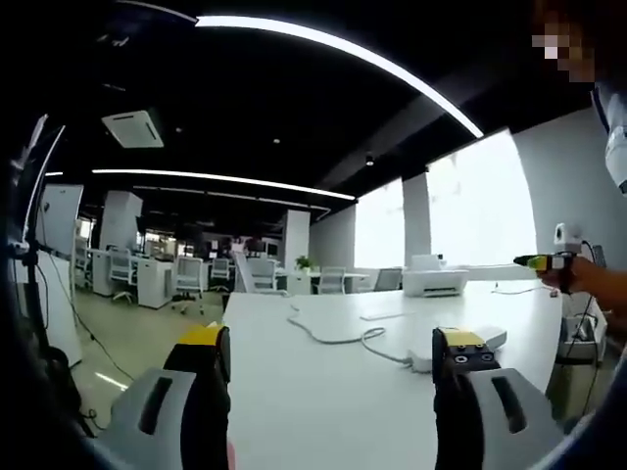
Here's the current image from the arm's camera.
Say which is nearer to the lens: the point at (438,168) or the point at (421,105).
The point at (421,105).
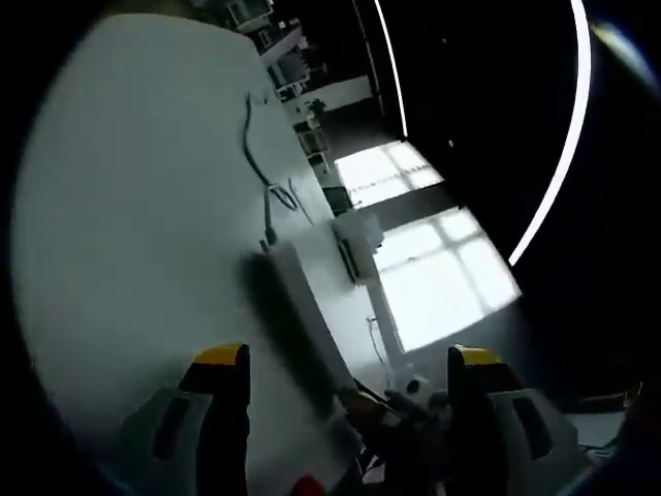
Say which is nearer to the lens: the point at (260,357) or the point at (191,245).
The point at (191,245).
